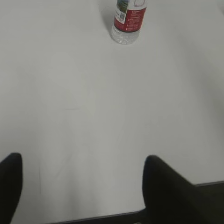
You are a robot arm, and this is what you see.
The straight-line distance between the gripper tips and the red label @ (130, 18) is 40.4 centimeters.
